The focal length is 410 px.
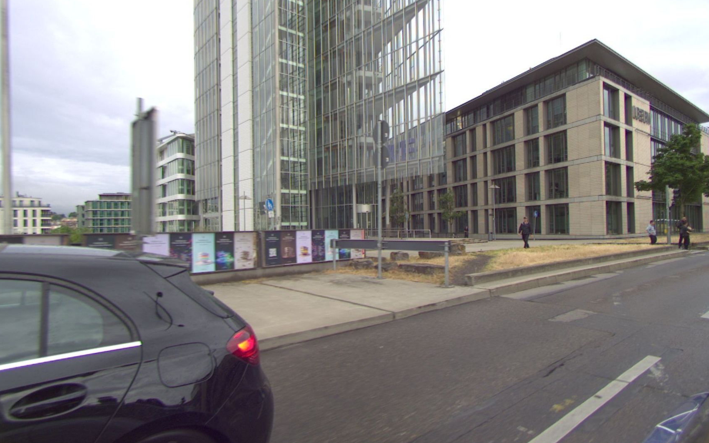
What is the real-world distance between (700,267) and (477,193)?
44889 millimetres

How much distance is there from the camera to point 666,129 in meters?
53.5

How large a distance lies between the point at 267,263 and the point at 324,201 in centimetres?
4603

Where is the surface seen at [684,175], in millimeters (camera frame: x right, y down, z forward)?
(26969, -3583, 35115)

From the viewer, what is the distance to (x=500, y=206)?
53777mm

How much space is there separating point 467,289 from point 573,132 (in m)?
40.8

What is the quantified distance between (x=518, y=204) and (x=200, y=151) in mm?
47973

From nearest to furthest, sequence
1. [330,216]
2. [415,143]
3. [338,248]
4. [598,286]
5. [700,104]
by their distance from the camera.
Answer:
[598,286], [338,248], [415,143], [330,216], [700,104]

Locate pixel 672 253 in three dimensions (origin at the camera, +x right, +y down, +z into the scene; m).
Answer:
(13.34, 1.31, 18.04)

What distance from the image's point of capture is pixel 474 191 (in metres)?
58.7

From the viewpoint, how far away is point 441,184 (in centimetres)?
6601

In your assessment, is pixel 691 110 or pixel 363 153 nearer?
pixel 363 153

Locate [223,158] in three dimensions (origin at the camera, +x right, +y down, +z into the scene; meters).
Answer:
(-18.86, -8.69, 58.73)

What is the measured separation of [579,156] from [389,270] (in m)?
38.3

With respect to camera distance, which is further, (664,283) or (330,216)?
(330,216)

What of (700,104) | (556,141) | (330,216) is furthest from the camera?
(700,104)

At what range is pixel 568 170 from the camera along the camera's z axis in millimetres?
43783

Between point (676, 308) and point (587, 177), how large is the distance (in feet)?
125

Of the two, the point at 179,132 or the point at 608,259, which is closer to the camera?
the point at 608,259

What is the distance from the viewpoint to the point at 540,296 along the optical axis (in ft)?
28.0

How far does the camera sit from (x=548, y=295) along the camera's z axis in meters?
8.67

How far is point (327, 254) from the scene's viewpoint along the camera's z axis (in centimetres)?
1182

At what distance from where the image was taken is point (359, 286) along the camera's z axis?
881 centimetres
